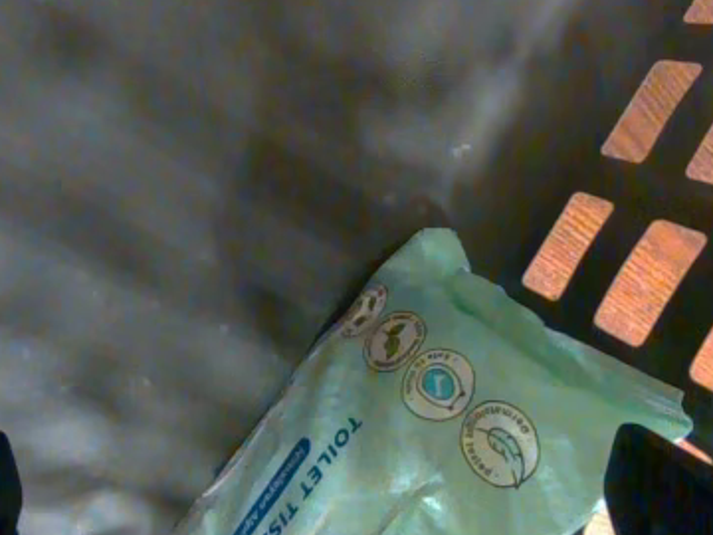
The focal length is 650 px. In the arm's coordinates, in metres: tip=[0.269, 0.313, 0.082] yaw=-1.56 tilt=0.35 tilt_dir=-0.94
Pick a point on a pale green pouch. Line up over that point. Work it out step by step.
Pale green pouch: pixel (414, 474)
Spot straight below the gripper: (236, 308)
Gap right in the picture ≈ 0.024 m
Gap up in the picture ≈ -0.015 m
Picture right, in the arm's axes = (cos(yaw), sin(yaw)) = (cos(-1.56), sin(-1.56)) = (0.011, -1.000)
Picture up, in the arm's axes = (-sin(yaw), cos(yaw)) = (1.000, 0.011)
Move = gap right · picture right + gap up · picture up = 0.024 · (0.011, -1.000) + (-0.015) · (1.000, 0.011) = (-0.015, -0.024) m
New position = tip + move = (0.269, 0.313) + (-0.015, -0.024) = (0.254, 0.289) m
Distance to move = √((-0.015)² + (-0.024)²) = 0.028 m
Lined up before moving (within 0.02 m)? 0.028 ≥ 0.02, so no
